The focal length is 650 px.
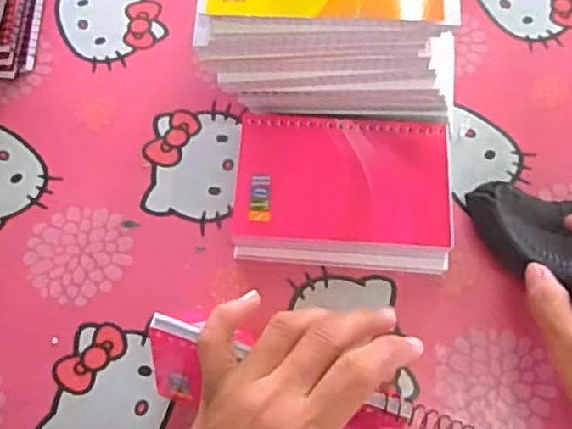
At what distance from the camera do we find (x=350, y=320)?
0.313 m

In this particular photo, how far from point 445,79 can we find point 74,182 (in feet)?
0.869

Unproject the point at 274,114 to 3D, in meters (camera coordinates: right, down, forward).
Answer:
(-0.007, -0.067, 0.416)

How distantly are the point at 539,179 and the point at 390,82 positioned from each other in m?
0.126

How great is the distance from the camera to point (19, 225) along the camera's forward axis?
1.394 feet

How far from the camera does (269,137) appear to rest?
0.407m

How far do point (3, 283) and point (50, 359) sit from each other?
58mm

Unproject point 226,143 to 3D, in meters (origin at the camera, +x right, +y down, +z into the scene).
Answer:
(-0.041, -0.051, 0.441)

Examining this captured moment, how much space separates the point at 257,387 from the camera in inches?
11.62

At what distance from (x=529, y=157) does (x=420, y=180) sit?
93 mm

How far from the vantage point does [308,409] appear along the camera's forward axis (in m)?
0.285

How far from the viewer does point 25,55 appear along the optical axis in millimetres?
459

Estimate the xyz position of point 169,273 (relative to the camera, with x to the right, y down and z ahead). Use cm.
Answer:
(-7.3, 3.5, 41.1)

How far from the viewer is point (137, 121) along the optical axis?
446mm

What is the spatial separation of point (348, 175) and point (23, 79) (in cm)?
24.6

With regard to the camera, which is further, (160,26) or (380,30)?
(160,26)

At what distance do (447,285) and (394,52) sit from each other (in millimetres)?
149

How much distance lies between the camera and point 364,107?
0.410 metres

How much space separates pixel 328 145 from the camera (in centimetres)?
40.5
